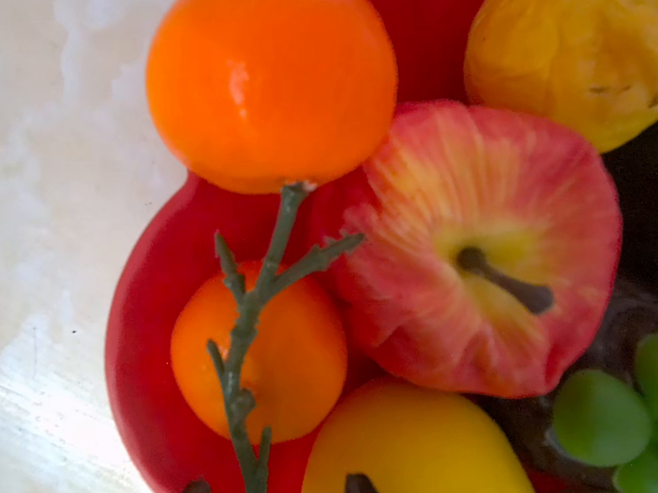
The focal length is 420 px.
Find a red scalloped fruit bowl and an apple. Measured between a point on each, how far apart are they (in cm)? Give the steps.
Red scalloped fruit bowl: pixel (145, 324), depth ≈ 10.0 cm
Apple: pixel (472, 247), depth ≈ 8.1 cm
Gap across the image ≈ 7.0 cm
Depth gap = 10.0 - 8.1 = 1.9 cm
Distance = √(gap across the image² + depth gap²) = √(7.0² + 1.9²) = 7.3 cm
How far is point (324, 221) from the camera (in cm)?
9.6
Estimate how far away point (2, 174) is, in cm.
13.6
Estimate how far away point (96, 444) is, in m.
0.15
